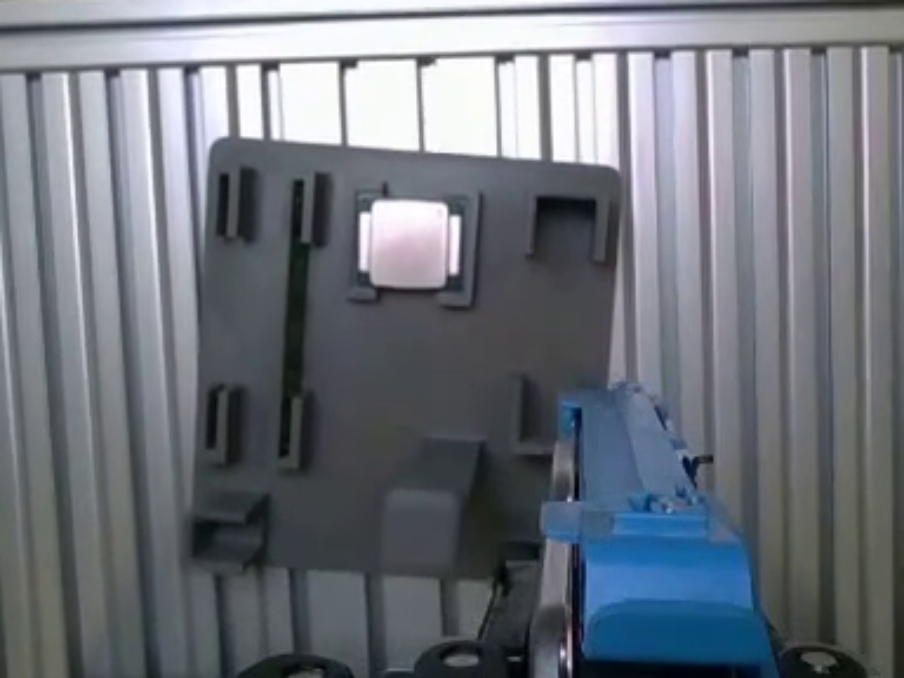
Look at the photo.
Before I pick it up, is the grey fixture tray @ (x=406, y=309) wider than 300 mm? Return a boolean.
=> False
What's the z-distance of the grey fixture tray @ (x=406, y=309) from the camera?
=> Around 463 mm.
